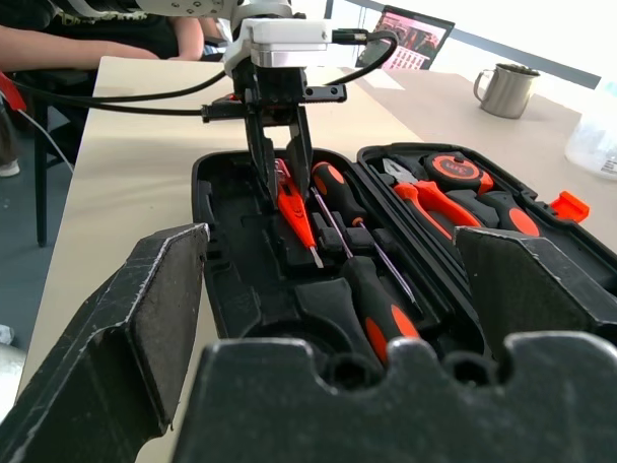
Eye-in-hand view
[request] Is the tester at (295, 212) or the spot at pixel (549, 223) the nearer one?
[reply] the tester at (295, 212)
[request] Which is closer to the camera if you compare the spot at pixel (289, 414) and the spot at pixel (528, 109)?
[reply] the spot at pixel (289, 414)
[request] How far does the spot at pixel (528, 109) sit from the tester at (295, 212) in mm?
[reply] 598 millimeters
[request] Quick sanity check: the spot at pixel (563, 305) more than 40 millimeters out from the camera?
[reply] yes
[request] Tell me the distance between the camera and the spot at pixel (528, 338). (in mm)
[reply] 54 millimeters
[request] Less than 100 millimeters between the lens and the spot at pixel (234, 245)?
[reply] no
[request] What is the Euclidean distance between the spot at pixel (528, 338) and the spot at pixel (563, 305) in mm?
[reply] 14 millimeters
